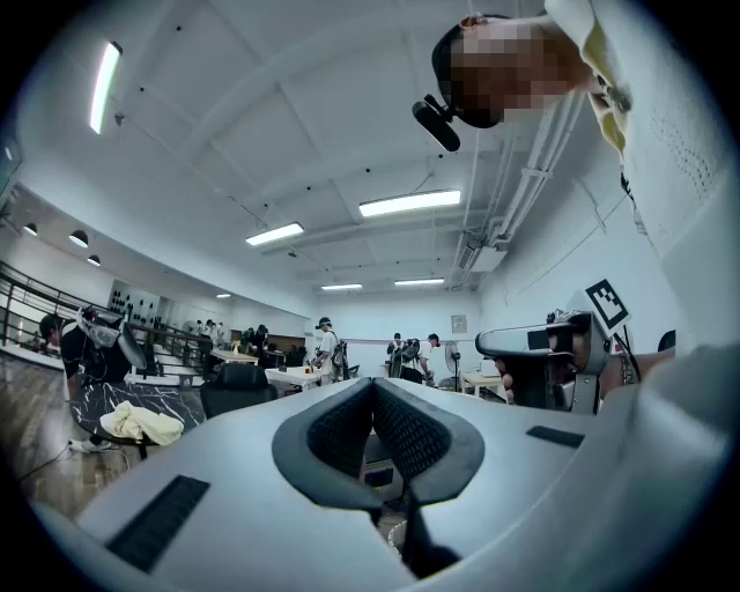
Question: How far off is pixel (275, 254) from whoever took this picture?
Answer: about 4.63 metres

Question: What depth does the camera see pixel (279, 141) at?
Answer: about 2.09 metres

Question: Does pixel (333, 194) lie farther from the camera than pixel (434, 291)? Return a boolean.
Answer: false

Question: I'm wondering how far pixel (339, 204) is from pixel (279, 141).
Answer: about 1.63 metres

Question: I'd like to know the distance between pixel (333, 194) and pixel (494, 318).
Answer: about 5.24 metres

